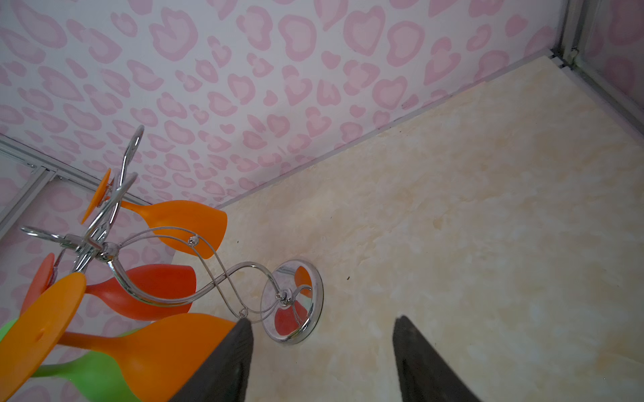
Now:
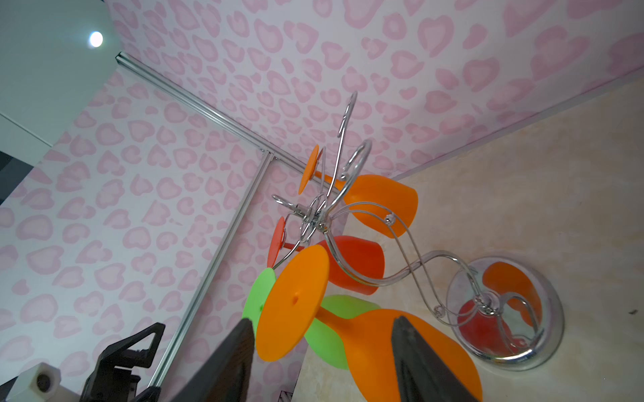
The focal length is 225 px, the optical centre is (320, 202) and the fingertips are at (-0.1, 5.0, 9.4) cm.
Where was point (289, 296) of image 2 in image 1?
[34, 333]
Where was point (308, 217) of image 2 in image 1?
[83, 248]
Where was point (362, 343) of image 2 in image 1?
[136, 353]
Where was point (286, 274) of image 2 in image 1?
[29, 313]
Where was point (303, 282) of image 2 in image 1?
[52, 317]
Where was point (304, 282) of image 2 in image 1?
[53, 317]
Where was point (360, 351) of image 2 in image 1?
[134, 360]
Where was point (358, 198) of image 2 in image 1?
[163, 223]
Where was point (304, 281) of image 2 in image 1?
[52, 316]
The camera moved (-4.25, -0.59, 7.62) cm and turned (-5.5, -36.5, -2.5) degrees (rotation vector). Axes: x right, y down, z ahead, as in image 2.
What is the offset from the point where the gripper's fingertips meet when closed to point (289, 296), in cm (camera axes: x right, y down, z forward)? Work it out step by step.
Same point in image 1: (34, 333)
Lens distortion: small
Corrected for the turn = (34, 333) rotated by (5.5, 36.5, 2.5) degrees = (260, 260)
Parallax in y = 260 - 296 = -36 px
Pixels from centre = 260 - 202 = 58 px
Depth = (focal length * move down - pixels from centre * move ahead) / parallax = (225 * (-0.59) - 58 * 7.62) / (-36) = (-132.75 - 441.96) / (-36) = -574.71 / (-36) = 16.0 cm
Right of the camera ≈ -2.1 cm
Down from the camera ≈ 6.3 cm
From the fingertips = (right, down, depth) - fingertips = (-2.1, 6.3, 16.0) - (-0.1, 5.0, 9.4) = (-2.0, 1.3, 6.6) cm
Between the fingers? no
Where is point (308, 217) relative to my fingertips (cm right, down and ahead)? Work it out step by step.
Same point in image 1: (83, 248)
Lens distortion: small
Corrected for the turn = (83, 248) rotated by (5.5, 36.5, 2.5) degrees = (281, 210)
Parallax in x = 281 - 308 = -27 px
Pixels from centre = 281 - 320 = -39 px
Depth = (focal length * move right - pixels from centre * move ahead) / parallax = (225 * (-4.25) - (-39) * 7.62) / (-27) = (-956.25 - (-297.18)) / (-27) = -659.07 / (-27) = 24.4 cm
Right of the camera = (x - centre x) * depth / focal length = (308 - 320) * 24.4 / 225 = -1.3 cm
Down from the camera = (y - centre y) * depth / focal length = (217 - 202) * 24.4 / 225 = 1.6 cm
From the fingertips = (right, down, depth) - fingertips = (-1.3, 1.6, 24.4) - (-0.1, 5.0, 9.4) = (-1.2, -3.4, 15.0) cm
Between the fingers? no
